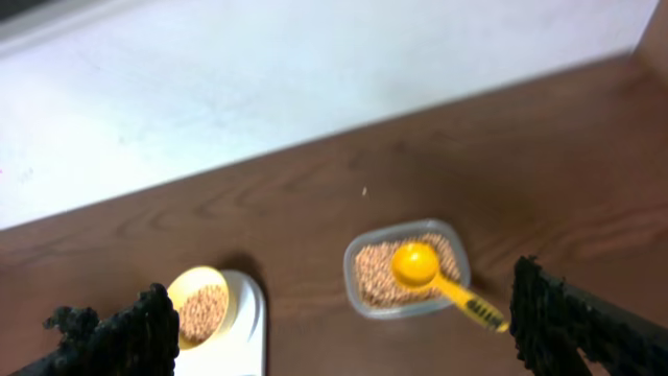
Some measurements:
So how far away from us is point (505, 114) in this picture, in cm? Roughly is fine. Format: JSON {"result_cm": 63}
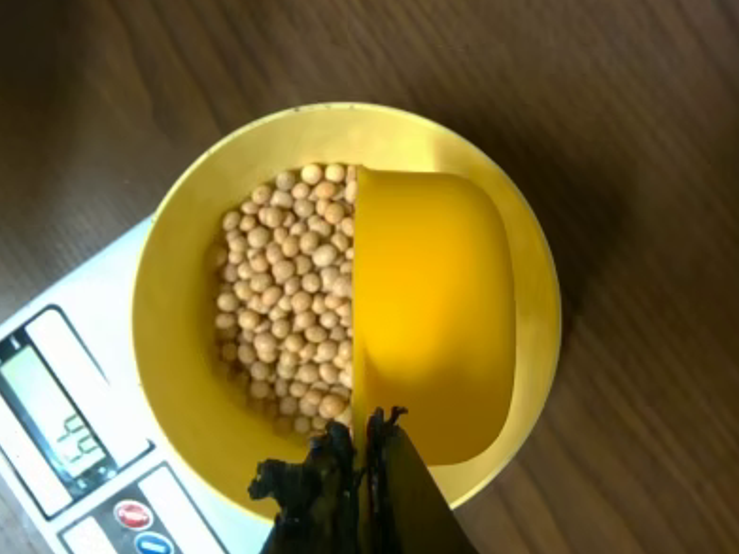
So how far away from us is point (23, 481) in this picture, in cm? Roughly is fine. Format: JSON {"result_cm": 23}
